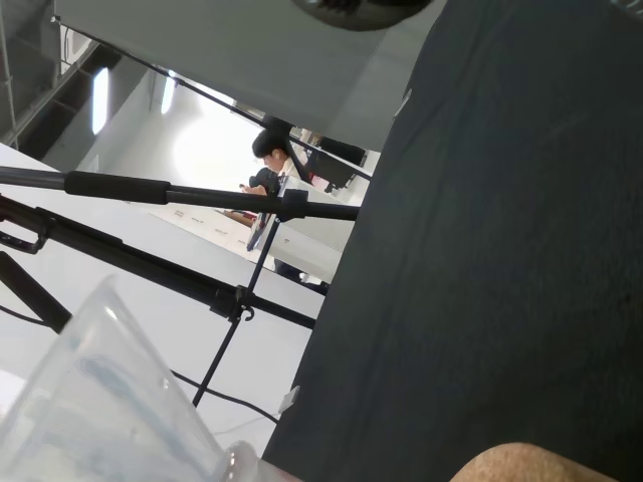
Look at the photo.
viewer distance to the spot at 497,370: 23 centimeters
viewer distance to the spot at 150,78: 653 centimeters
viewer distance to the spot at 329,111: 190 centimeters
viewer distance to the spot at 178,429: 12 centimeters
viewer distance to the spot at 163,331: 196 centimeters
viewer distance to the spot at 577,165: 25 centimeters
